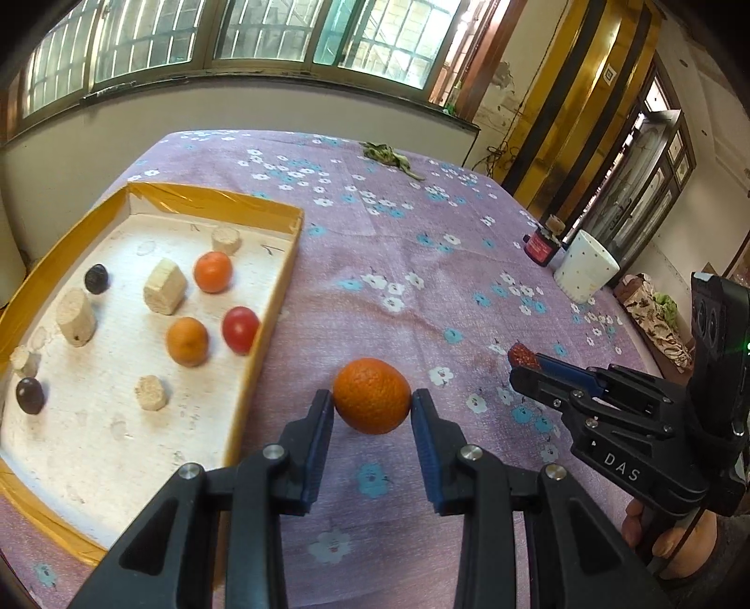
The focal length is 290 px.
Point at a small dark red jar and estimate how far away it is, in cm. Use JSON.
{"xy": [544, 243], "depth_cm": 43.1}
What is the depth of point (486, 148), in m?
1.298
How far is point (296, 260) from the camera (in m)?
0.273
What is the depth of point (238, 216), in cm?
26.4
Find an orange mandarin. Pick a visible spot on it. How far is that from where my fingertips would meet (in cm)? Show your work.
Where the fingertips would meet: pixel (370, 397), depth ≈ 13.1 cm
Orange mandarin: pixel (371, 395), depth ≈ 11.1 cm
Forward = object depth - fingertip depth = 11.1 - 13.1 = -2.0 cm
Right of the fingertips ≈ 0.1 cm
Down from the fingertips ≈ -0.6 cm
Straight-line distance = √(forward² + right² + down²) = √((-2.0)² + 0.1² + (-0.6)²) = 2.1 cm
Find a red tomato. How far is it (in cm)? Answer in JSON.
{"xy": [240, 328], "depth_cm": 17.7}
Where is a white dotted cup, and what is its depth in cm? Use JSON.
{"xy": [586, 273], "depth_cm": 37.7}
